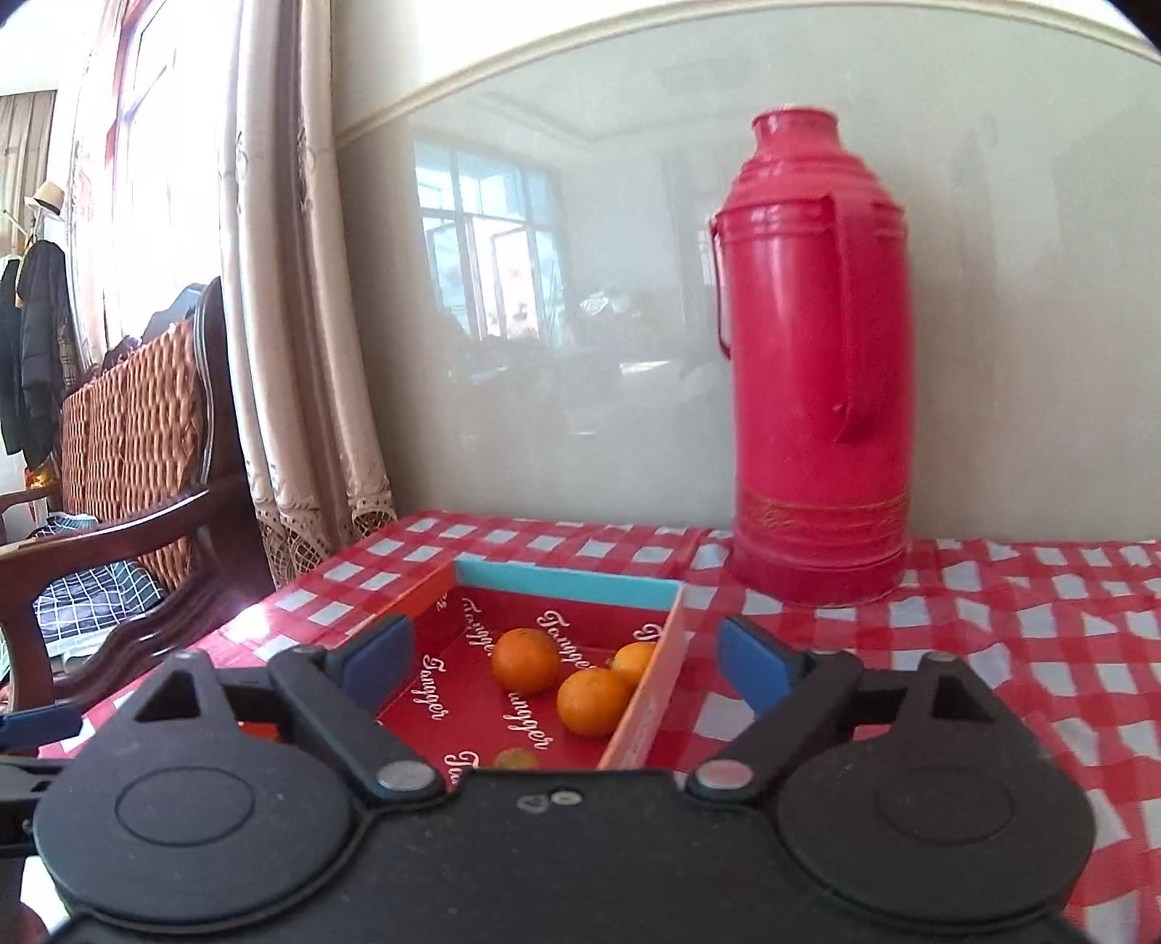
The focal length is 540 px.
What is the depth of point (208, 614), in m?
0.685
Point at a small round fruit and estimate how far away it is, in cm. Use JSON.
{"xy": [630, 660], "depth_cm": 28.9}
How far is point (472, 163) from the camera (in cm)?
54.8
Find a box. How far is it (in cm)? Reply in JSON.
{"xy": [453, 712], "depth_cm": 30.6}
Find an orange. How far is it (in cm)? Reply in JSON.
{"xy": [526, 660], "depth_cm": 30.6}
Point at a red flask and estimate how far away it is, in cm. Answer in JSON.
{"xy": [807, 234], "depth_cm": 28.8}
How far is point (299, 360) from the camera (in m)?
0.620
